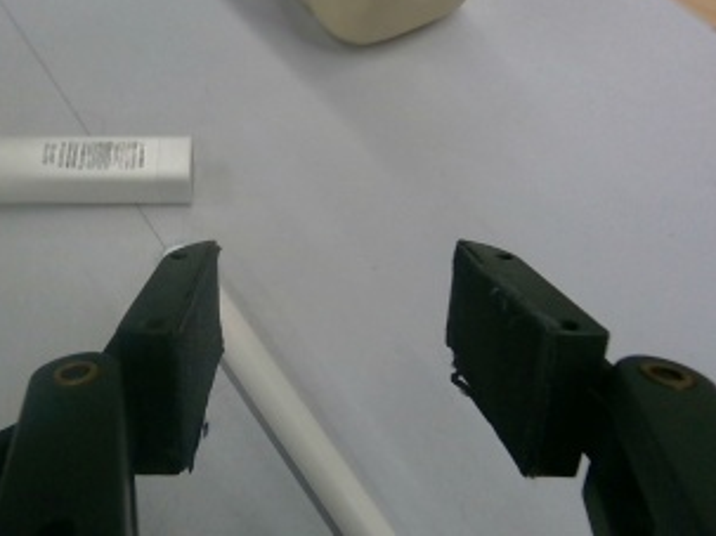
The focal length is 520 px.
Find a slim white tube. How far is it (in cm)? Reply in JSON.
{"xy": [329, 478], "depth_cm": 15.2}
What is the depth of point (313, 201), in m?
0.203
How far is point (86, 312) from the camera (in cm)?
17.8
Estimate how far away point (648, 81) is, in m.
0.245
